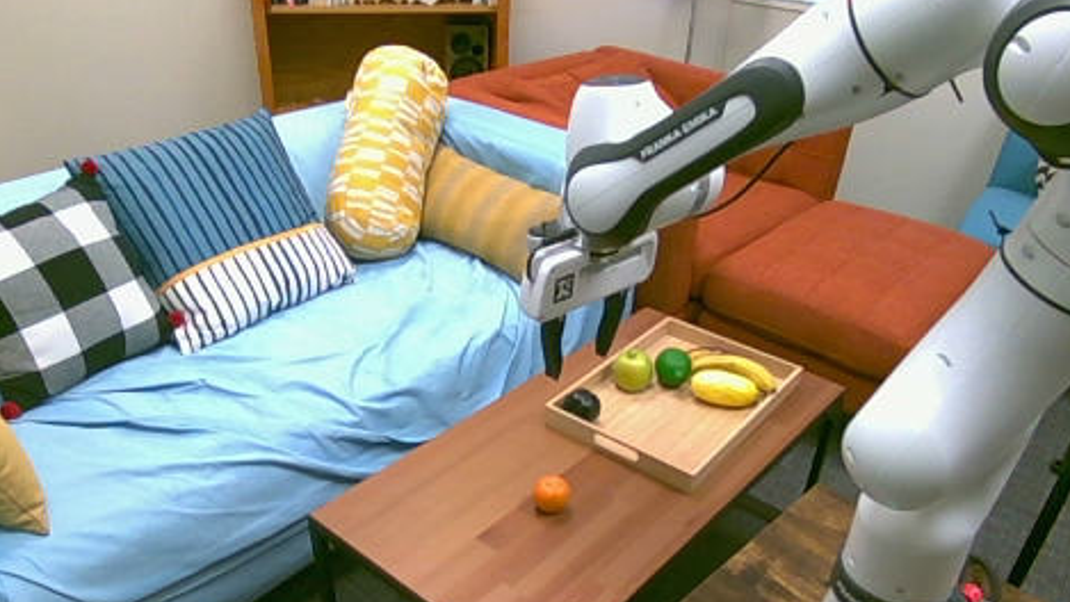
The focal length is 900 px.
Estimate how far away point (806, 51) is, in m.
0.722
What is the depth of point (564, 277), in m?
1.018
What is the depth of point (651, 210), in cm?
84.4
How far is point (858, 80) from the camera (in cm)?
71.5
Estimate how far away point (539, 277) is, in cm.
99.5
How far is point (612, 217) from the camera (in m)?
0.853
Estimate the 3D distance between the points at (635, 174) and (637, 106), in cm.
13.2
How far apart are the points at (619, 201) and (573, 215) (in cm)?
5.6
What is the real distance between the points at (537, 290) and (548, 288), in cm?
1.3
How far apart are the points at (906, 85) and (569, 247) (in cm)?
39.0
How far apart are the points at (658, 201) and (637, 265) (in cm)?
27.1
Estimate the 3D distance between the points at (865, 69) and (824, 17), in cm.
5.4
